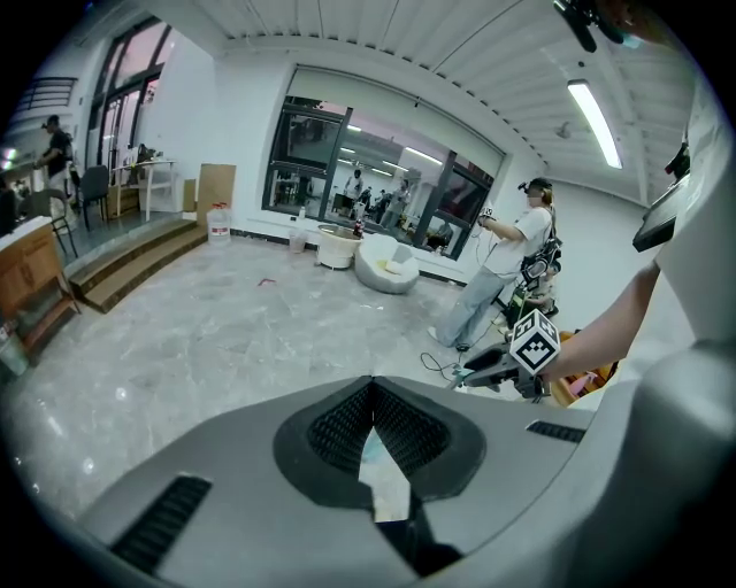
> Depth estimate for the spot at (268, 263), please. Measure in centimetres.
Along the camera's viewing axis, the spot at (268, 263) is 175 centimeters out.
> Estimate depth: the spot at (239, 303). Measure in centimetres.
Along the camera's viewing axis, the spot at (239, 303) is 114 centimeters out.
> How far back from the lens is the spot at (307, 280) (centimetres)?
The spot at (307, 280) has a depth from the camera of 171 centimeters.
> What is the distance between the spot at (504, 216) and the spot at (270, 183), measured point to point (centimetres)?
The actual distance between the spot at (504, 216) and the spot at (270, 183) is close to 382 centimeters.
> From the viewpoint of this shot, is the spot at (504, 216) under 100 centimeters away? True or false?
False
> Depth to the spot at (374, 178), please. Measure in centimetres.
The spot at (374, 178) lies at roughly 232 centimeters from the camera.
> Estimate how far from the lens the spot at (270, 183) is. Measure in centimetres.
The estimated depth of the spot at (270, 183) from the camera is 208 centimeters.
